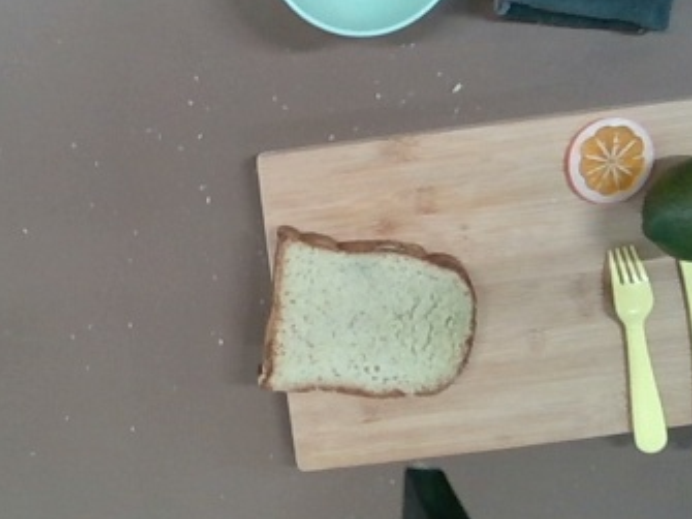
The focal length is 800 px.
To reach the cutting board seen at 478,193, which way would the slice seen at 372,317 need to slide across the image, right or left? -> right
Does the slice seen at 372,317 measure more than 20 centimeters in width? Answer yes or no. -> no
